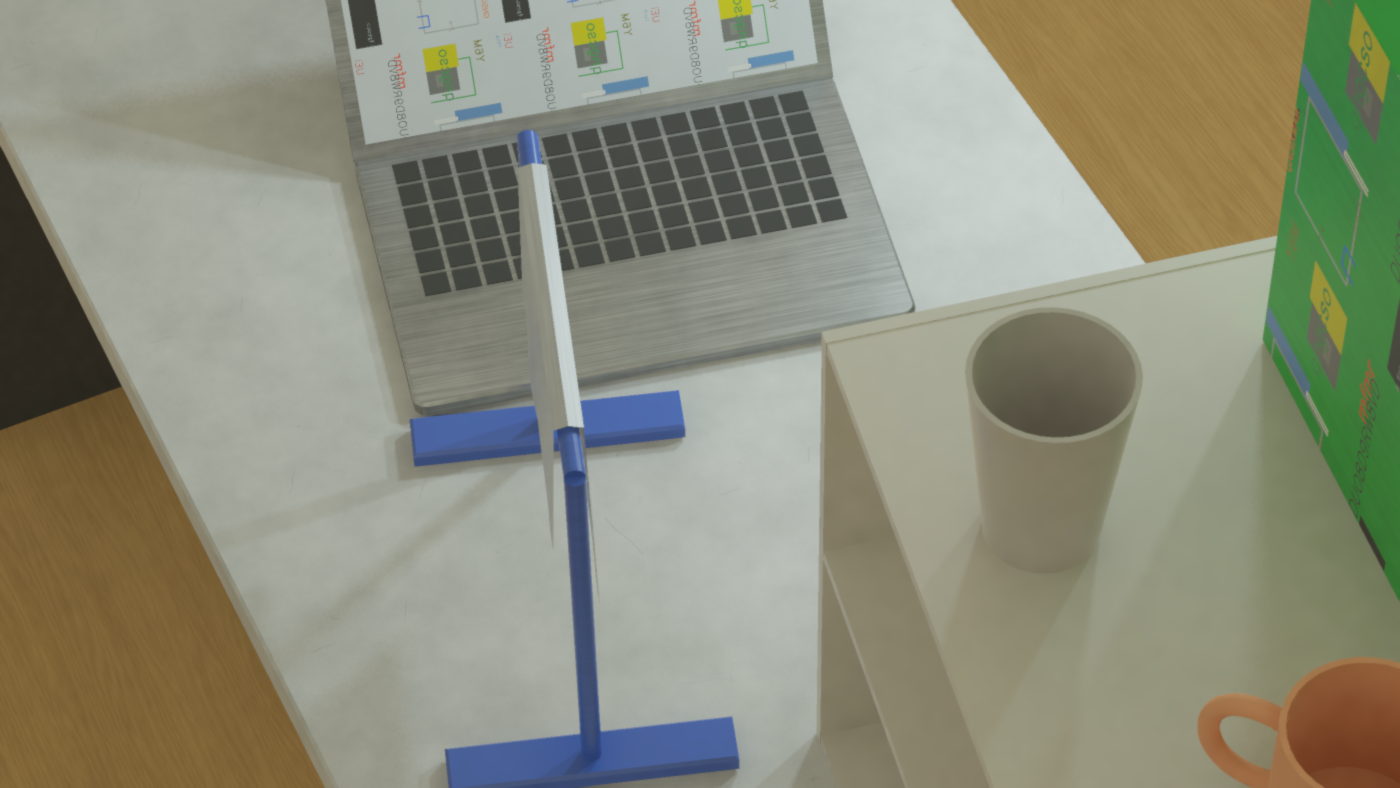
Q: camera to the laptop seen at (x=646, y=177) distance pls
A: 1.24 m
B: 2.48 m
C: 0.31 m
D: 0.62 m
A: B
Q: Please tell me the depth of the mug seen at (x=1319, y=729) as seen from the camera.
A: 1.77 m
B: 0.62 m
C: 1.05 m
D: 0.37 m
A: A
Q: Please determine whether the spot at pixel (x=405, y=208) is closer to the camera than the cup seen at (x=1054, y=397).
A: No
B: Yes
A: A
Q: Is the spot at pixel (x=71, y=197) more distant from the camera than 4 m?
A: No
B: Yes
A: A
